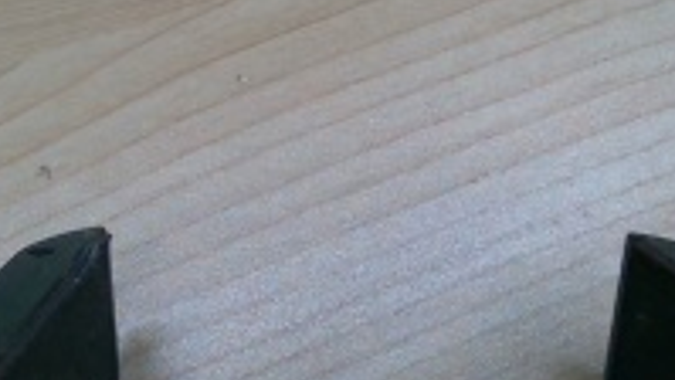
Operator: So how far away from us is the spot at pixel (303, 235) in this picture? A rough figure will do.
Robot: about 12 centimeters
Operator: Camera-to-spot at pixel (544, 178) range? A rough figure will do.
Robot: about 13 centimeters
Operator: Are the camera and the spot at pixel (290, 164) separated by more than 26 centimeters? Return a boolean.
Robot: false
Operator: Please determine how far apart the spot at pixel (483, 86) and the spot at pixel (235, 222) are. A rough figure will do.
Robot: about 5 centimeters
Operator: How far is the spot at pixel (473, 79) from me, looking through this camera? A rough figure will do.
Robot: about 14 centimeters
Operator: I want to know how far the spot at pixel (290, 164) is from the spot at pixel (473, 79). A rough figure will do.
Robot: about 4 centimeters
Operator: Please tell me the depth of the spot at pixel (483, 86) as seen from the camera. A rough figure will do.
Robot: about 14 centimeters
